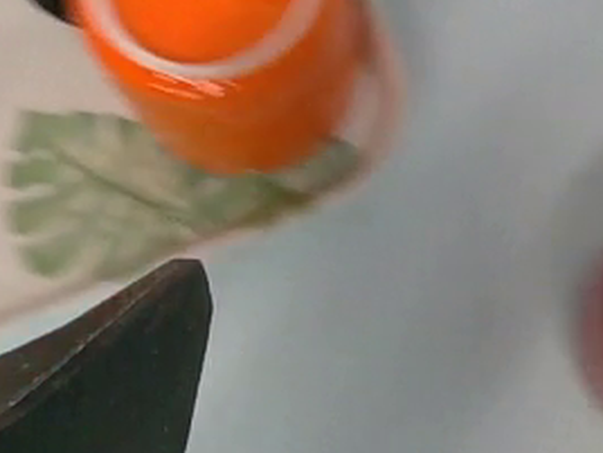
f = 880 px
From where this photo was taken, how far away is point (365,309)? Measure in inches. It's 12.8in away.
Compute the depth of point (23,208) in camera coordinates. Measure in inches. Point (23,208) sits about 13.6in away.
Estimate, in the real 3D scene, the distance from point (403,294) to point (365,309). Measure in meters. Just about 0.015m.
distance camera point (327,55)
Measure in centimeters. Estimated at 27.0cm.
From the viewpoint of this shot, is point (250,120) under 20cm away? no
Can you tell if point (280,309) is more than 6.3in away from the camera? yes
